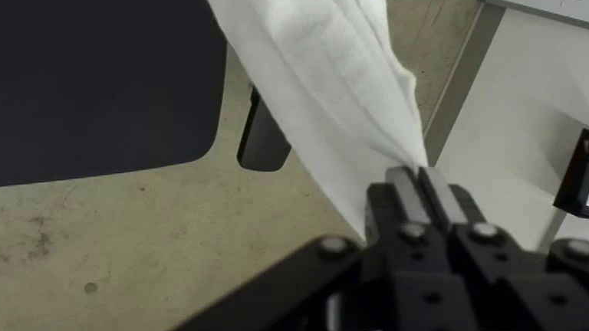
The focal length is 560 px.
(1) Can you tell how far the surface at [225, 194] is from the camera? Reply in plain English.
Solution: The photo places the surface at [225, 194] at a depth of 5.4 ft.
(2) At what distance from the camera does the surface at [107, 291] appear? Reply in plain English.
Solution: The camera depth at the surface at [107, 291] is 5.3 ft.
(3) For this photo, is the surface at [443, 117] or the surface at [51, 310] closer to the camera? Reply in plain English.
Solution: In the depth comparison of the surface at [443, 117] and the surface at [51, 310], the closer one is the surface at [51, 310].
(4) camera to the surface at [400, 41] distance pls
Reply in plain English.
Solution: The estimated depth of the surface at [400, 41] from the camera is 5.7 ft.
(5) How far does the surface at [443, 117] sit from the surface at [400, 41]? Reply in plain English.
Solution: The 3D distance between the surface at [400, 41] and the surface at [443, 117] comes to 1.1 ft.
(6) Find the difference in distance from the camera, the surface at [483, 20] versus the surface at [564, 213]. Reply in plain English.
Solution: From the viewpoint, the surface at [483, 20] is farther than the surface at [564, 213] by approximately 0.9 ft.
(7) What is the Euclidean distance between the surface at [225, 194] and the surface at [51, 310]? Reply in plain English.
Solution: From the surface at [225, 194] to the surface at [51, 310] it is 1.8 ft.
